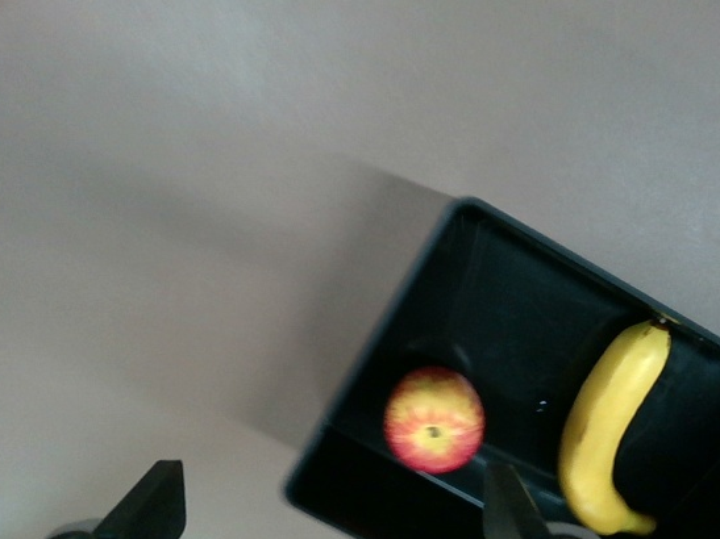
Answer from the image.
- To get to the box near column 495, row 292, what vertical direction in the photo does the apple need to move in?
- Up.
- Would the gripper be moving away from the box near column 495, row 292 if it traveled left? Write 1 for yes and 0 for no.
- 1
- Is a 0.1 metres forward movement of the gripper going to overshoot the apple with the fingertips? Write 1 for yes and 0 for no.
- 0
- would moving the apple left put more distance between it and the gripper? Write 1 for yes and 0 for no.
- 0
